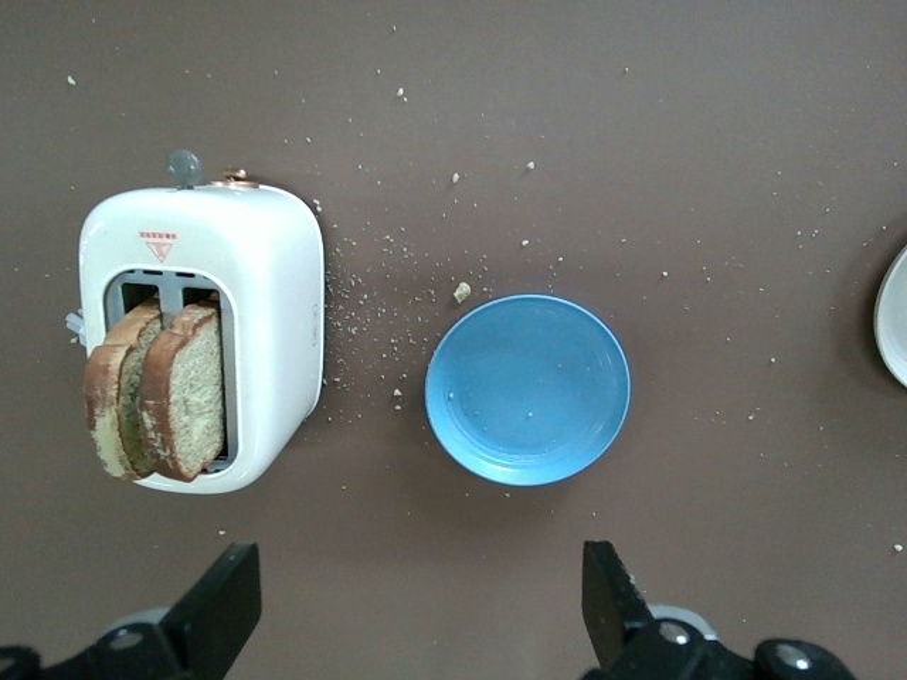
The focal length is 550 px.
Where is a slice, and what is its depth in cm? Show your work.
Position in the image: (180, 393)
Edge pixels: (177, 316), (185, 480)
Span in the image = √((185 − 177)² + (480 − 316)²) = 164 px
Physical span ≈ 10.4 cm
Distance from the camera = focal length × physical span ÷ span in the image = 550 × 10.4 ÷ 164 = 34.9 cm
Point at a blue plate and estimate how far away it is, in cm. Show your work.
Position in the image: (527, 383)
Edge pixels: (427, 390), (629, 390)
Span in the image = 629 − 427 = 202 px
Physical span ≈ 19.5 cm
Distance from the camera = focal length × physical span ÷ span in the image = 550 × 19.5 ÷ 202 = 53.1 cm
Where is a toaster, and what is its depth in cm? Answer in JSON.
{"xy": [237, 240], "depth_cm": 35.4}
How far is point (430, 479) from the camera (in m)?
0.581
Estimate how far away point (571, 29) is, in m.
0.458
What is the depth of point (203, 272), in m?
0.358
